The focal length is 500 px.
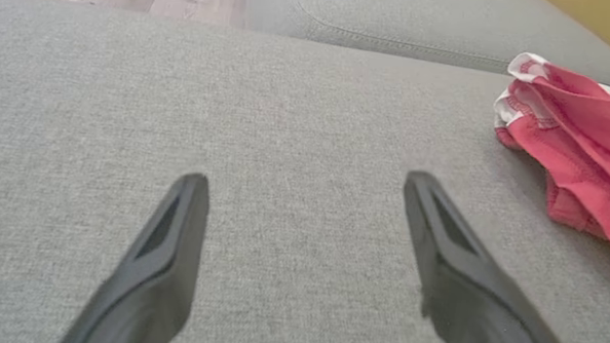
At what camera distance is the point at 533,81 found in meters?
0.269

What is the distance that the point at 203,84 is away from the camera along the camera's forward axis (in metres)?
0.301

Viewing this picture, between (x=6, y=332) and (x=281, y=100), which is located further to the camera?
(x=281, y=100)

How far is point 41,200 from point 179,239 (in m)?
0.138

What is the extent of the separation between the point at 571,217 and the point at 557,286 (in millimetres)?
45

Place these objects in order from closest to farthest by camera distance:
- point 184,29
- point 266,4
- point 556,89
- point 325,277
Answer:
point 325,277
point 556,89
point 184,29
point 266,4

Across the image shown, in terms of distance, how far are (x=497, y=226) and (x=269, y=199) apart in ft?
0.375

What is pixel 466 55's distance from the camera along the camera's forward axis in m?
0.630

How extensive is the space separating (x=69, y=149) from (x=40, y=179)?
23 mm

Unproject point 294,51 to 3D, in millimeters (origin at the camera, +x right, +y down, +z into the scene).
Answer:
(-8, -92, 386)

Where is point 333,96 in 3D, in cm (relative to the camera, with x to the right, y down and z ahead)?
(1.8, -4.9, 32.6)

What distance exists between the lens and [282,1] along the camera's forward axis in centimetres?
69.4

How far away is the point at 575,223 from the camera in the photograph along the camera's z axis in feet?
0.844

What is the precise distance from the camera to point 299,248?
0.691 feet

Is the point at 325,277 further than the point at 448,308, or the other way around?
the point at 325,277

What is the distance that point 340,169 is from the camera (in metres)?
0.258

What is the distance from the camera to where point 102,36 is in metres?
0.335

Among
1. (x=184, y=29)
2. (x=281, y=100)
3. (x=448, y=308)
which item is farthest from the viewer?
(x=184, y=29)

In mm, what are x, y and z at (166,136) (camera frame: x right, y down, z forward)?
(-69, -18, 250)

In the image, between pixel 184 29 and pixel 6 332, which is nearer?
pixel 6 332

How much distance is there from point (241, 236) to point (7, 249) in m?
0.086

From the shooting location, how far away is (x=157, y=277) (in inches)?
3.23
